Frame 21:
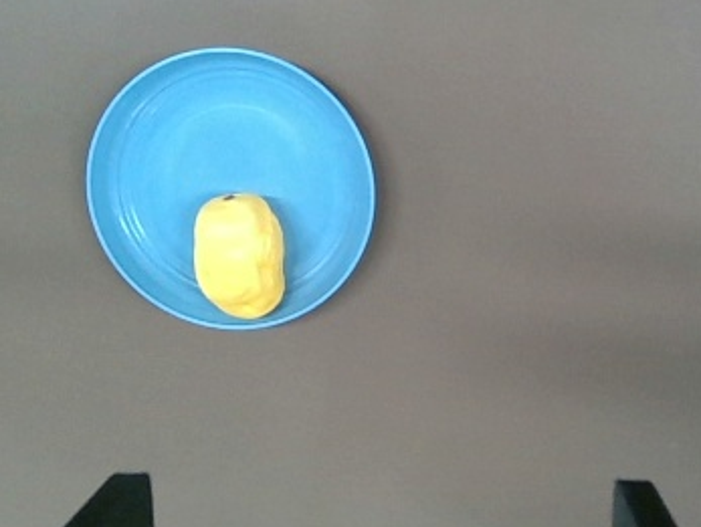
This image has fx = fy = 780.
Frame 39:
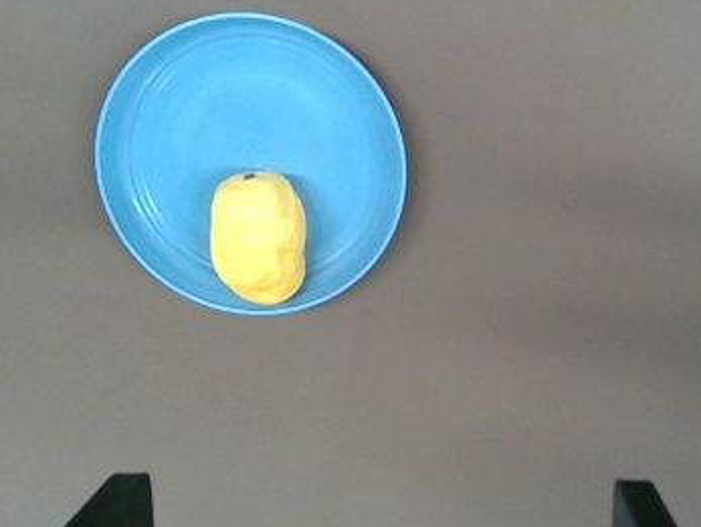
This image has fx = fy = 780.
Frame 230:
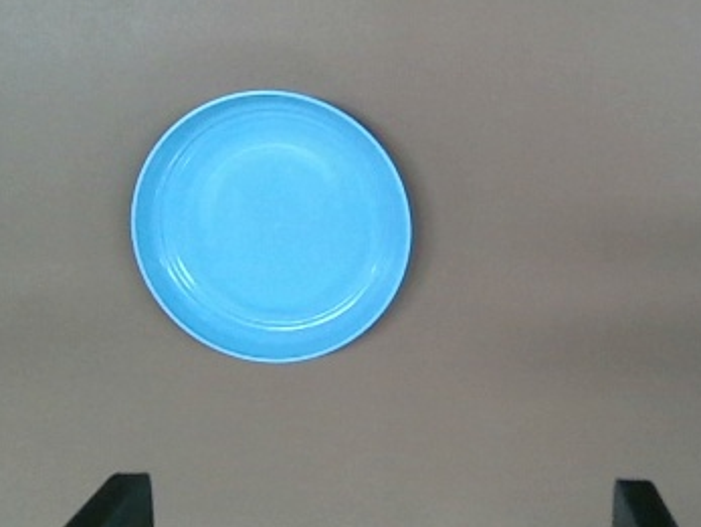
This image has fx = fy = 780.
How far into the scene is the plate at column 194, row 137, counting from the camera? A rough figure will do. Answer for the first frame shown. 560 mm.
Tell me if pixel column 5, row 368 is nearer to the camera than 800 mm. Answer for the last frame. Yes.
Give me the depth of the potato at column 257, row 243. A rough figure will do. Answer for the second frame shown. 493 mm.
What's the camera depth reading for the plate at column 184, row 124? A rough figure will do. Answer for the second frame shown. 520 mm.
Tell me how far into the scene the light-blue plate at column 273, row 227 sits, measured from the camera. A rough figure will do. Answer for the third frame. 583 mm.
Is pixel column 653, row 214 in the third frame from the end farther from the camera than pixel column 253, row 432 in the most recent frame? No.
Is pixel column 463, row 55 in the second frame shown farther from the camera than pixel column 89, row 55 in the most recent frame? No.
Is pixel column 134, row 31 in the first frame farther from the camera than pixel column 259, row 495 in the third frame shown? No.
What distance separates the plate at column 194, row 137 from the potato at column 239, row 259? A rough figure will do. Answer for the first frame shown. 96 mm.
